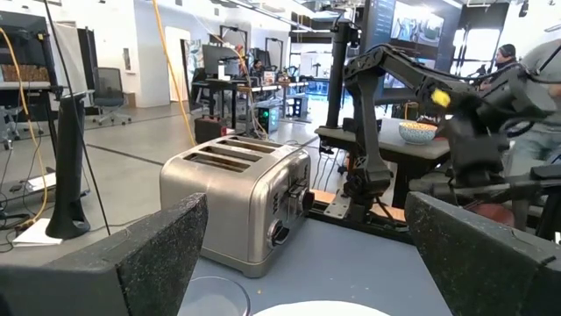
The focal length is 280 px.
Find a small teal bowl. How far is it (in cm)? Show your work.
Location: (417, 132)
Endpoints: (400, 133), (435, 133)
Size in the image = 435 - 400 = 35 px
True size ≈ 11.9 cm
Distance = focal length × true size / size in the image = 280 × 11.9 / 35 = 95.2 cm
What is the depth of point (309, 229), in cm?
74.7
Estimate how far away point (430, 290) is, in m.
0.555
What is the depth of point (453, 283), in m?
0.084
